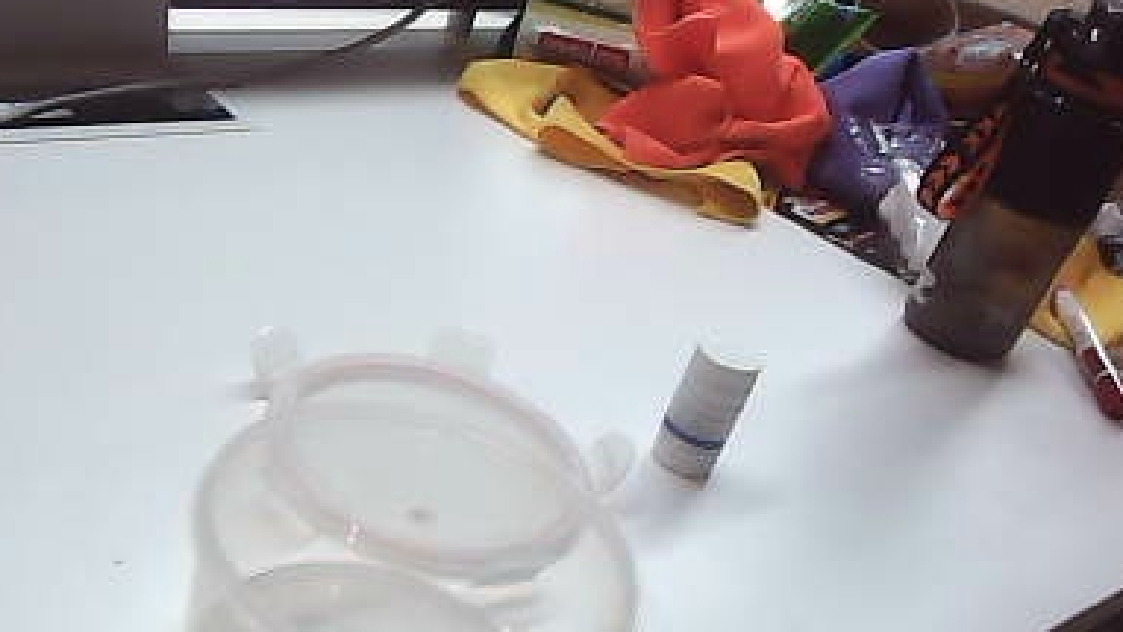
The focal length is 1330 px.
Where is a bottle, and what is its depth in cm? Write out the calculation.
Position in the image: (1033, 169)
Endpoints: (970, 129), (1094, 213)
Size in pixels = sqrt((1094 - 970)^2 + (213 - 129)^2) = 150 px
Physical size ≈ 8.7 cm
Distance = focal length * physical size / size in pixels = 1330 * 8.7 / 150 = 77.1 cm
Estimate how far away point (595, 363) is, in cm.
73.6
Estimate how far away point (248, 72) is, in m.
0.952
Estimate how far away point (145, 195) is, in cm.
76.7
